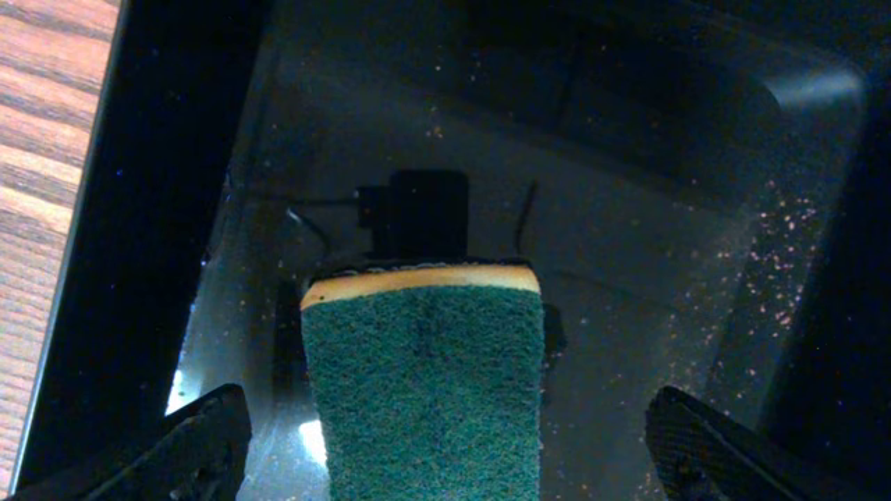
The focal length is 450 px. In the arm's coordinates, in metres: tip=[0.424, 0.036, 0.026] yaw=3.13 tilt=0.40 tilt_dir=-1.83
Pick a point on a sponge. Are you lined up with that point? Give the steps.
Sponge: pixel (425, 336)
Going straight down, the gripper lands at: (442, 404)
Gap right in the picture: about -0.003 m
Gap up in the picture: about 0.016 m
Picture right, in the arm's axes = (cos(yaw), sin(yaw)) = (cos(3.13), sin(3.13)) = (-1.000, 0.012)
Picture up, in the arm's axes = (-sin(yaw), cos(yaw)) = (-0.012, -1.000)
Move = gap right * picture right + gap up * picture up = -0.003 * (-1.000, 0.012) + 0.016 * (-0.012, -1.000) = (0.003, -0.016) m
New position = tip + move = (0.424, 0.036) + (0.003, -0.016) = (0.427, 0.020) m
Length of the move = sqrt(0.003^2 + (-0.016)^2) = 0.016 m
Lined up (within 0.02 m)? 0.016 < 0.02, so yes
